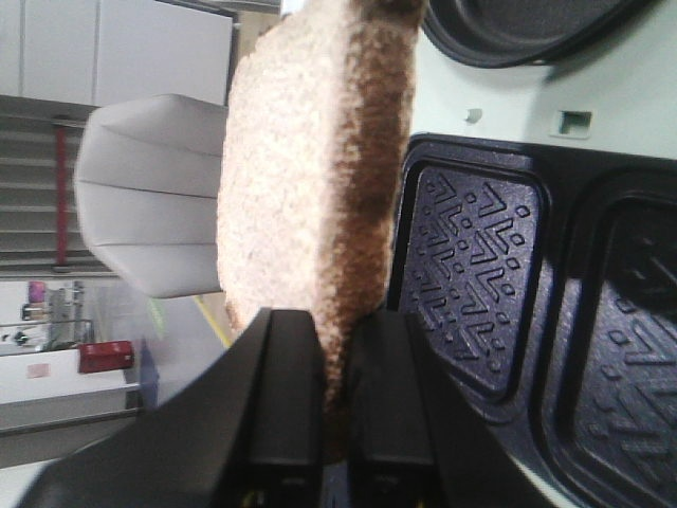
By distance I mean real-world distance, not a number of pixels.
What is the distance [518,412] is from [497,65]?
0.506 feet

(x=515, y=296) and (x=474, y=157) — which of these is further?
(x=474, y=157)

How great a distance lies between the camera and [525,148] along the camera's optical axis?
0.23 m

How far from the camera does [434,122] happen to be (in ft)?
0.94

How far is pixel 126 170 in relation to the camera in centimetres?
128.3

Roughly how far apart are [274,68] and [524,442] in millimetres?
195

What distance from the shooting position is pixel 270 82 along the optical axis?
13.8 cm

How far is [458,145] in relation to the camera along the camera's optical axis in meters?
0.27

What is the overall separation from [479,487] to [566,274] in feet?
0.56

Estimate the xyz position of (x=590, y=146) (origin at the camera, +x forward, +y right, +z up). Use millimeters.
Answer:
(207, 100, 33)

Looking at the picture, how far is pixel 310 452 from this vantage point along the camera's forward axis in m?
0.07

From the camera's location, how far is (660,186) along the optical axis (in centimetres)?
18.5

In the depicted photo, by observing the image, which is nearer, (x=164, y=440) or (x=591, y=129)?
(x=164, y=440)

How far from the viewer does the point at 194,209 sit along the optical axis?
1352 millimetres

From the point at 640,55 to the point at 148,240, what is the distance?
1265mm

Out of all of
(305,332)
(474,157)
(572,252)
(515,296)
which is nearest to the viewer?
(305,332)

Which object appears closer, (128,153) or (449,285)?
(449,285)

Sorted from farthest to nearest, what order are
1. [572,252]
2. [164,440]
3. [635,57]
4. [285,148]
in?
[572,252] > [635,57] > [285,148] > [164,440]

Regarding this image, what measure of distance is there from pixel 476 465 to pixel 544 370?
0.17 metres

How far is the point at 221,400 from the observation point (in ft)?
0.26

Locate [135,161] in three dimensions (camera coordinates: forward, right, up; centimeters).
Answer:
(127.0, -49.6, 16.8)

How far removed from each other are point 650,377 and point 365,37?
0.550 feet

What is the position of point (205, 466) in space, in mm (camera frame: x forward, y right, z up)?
(65, -17, -29)
